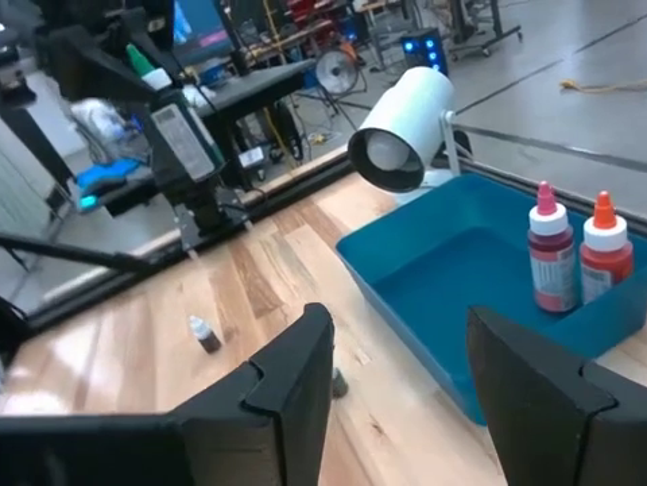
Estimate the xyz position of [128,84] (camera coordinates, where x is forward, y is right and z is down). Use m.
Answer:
(0.378, -0.161, -0.132)

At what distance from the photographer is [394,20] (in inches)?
204.52

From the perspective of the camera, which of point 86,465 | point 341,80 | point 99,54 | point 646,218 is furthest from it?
point 341,80

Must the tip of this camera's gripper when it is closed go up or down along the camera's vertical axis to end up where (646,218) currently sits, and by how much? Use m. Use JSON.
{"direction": "up", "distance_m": 0.044}

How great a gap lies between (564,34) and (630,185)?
2848mm

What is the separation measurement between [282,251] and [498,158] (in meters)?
2.46

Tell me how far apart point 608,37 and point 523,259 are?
459.1 centimetres

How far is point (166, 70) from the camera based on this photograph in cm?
39.2

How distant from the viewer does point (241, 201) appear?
85.9 cm

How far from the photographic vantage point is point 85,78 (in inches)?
14.94

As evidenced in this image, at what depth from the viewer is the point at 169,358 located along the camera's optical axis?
21.71 inches

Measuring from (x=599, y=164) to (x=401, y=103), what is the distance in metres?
2.23

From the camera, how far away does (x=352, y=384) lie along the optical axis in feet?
1.31

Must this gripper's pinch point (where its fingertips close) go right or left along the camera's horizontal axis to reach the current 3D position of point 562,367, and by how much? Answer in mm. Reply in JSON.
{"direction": "right", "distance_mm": 20}

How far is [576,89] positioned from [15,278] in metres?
4.66

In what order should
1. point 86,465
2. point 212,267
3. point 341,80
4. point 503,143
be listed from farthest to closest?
1. point 341,80
2. point 503,143
3. point 212,267
4. point 86,465

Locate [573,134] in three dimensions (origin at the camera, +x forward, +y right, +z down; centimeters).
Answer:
(264.5, 157.6, -68.4)

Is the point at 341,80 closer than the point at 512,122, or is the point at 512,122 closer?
the point at 512,122

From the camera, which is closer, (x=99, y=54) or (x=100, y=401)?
(x=99, y=54)

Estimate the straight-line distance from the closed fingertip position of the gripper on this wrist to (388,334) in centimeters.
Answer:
34.0

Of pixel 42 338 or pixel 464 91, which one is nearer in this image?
pixel 42 338

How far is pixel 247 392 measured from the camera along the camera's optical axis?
0.07m

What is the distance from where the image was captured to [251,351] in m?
0.50

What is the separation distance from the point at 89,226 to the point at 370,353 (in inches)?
152.60

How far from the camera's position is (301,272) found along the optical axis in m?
0.61

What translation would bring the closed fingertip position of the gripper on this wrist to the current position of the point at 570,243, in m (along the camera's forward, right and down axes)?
(0.229, 0.179, -0.019)

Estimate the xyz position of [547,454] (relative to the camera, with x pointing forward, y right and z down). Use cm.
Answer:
(6.7, 3.6, 3.4)
